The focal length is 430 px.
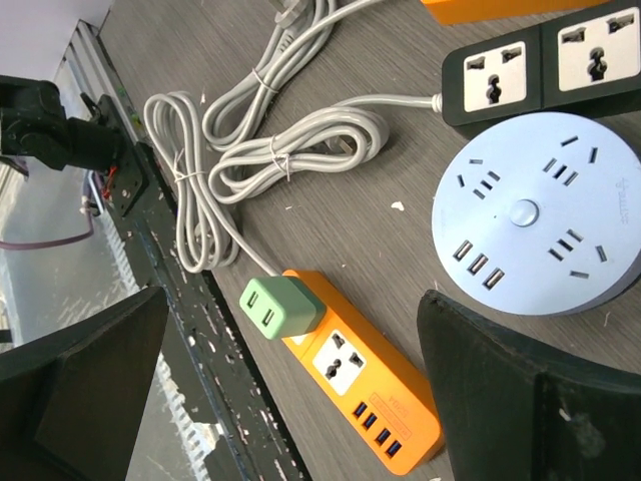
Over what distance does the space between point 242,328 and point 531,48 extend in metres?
0.310

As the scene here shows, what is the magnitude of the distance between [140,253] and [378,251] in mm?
328

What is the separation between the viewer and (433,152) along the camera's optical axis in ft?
1.001

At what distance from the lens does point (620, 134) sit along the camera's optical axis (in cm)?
24.0

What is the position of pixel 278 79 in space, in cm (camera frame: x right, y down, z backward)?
(-3.7, -14.2, -38.3)

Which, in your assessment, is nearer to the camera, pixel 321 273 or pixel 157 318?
pixel 157 318

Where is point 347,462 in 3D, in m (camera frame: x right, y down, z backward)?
(0.020, 0.166, -0.321)

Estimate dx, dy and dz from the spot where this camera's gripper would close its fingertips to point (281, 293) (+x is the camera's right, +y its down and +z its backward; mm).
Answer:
(-15, 16, -141)

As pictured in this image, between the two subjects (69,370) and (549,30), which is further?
(549,30)

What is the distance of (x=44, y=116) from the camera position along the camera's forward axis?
466 mm

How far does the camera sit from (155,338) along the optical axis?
13.8 cm

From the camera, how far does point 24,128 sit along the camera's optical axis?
1.497 ft

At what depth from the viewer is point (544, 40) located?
0.238 m

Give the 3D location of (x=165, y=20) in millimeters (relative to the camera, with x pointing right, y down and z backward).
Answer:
(-198, -282, -545)

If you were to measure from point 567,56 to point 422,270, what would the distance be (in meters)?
0.147

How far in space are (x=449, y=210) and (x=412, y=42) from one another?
0.464 ft

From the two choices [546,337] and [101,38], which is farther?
[101,38]

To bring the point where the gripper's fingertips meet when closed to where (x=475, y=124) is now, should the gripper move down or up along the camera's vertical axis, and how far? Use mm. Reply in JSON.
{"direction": "up", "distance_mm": 88}

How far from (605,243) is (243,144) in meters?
0.273

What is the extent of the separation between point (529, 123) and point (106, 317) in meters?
0.226

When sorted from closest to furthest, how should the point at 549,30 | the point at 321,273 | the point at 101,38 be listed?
the point at 549,30 → the point at 321,273 → the point at 101,38

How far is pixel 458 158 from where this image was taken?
0.863 feet

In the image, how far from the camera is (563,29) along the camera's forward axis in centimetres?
23.4

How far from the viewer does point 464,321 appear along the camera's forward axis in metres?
0.111

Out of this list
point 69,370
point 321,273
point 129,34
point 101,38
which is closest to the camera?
point 69,370

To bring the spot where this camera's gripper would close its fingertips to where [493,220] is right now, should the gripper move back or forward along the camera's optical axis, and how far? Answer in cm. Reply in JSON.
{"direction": "forward", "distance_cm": 9.7}

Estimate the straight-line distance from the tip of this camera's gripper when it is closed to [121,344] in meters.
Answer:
0.057
